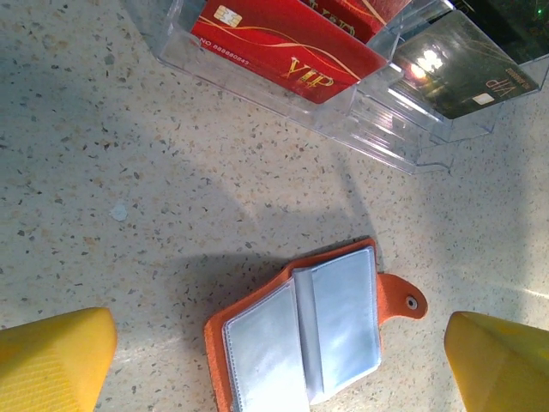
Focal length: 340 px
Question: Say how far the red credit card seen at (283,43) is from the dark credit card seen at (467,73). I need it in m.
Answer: ~0.109 meters

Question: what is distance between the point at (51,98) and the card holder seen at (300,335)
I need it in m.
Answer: ~0.184 meters

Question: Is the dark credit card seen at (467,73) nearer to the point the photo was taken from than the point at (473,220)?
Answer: yes

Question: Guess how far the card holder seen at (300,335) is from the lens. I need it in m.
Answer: ~0.210 meters

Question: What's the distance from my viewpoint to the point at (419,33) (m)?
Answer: ~0.167 meters

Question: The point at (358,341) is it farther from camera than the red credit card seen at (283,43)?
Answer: yes

